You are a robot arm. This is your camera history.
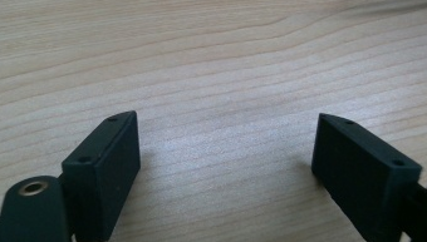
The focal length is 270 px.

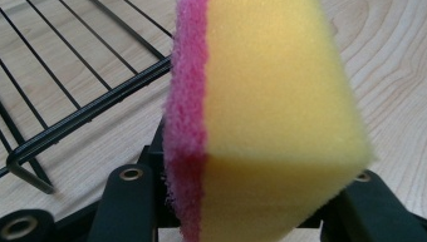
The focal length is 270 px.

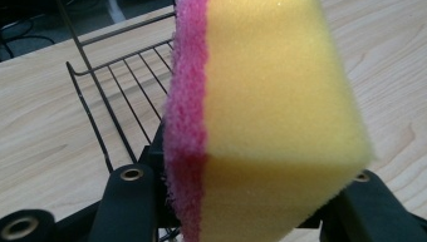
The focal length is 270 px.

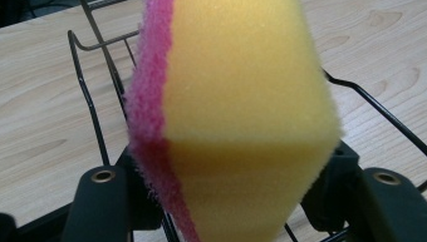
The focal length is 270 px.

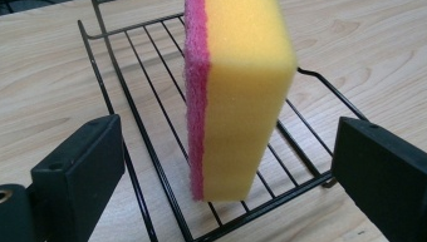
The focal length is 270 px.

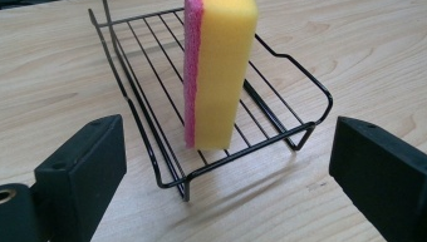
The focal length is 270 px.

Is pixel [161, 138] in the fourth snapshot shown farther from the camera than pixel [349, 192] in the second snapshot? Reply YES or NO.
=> NO
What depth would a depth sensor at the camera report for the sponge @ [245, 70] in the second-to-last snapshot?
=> Approx. 2.9 in
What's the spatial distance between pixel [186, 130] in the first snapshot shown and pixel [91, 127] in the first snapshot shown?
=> Approx. 1.6 in
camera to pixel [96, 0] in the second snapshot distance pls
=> Approx. 9.3 in
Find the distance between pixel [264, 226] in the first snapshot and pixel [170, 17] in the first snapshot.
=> Approx. 4.4 in
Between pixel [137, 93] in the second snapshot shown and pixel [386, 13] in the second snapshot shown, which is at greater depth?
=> Pixel [386, 13] in the second snapshot shown
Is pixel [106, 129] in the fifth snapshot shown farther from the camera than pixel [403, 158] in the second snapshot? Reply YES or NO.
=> NO
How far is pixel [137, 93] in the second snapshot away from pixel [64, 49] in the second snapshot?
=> Approx. 3.0 in
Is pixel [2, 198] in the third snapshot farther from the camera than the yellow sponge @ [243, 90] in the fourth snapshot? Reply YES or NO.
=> YES
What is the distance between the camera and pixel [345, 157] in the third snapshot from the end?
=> Approx. 3.1 in
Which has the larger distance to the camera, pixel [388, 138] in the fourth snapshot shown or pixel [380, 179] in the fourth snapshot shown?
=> Pixel [388, 138] in the fourth snapshot shown
